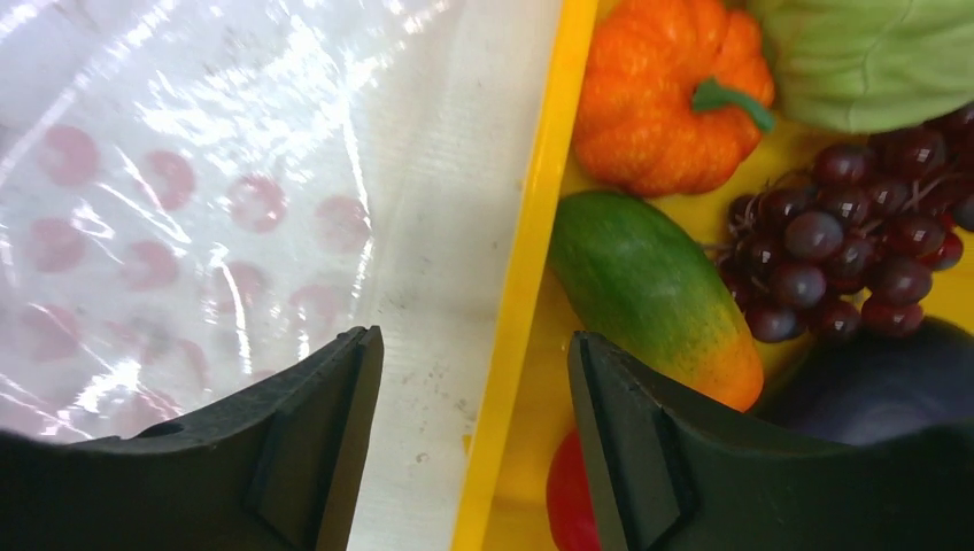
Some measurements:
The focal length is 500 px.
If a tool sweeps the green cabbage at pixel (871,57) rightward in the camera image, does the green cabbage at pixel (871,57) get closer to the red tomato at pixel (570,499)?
no
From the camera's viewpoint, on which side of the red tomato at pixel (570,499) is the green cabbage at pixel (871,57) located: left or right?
right
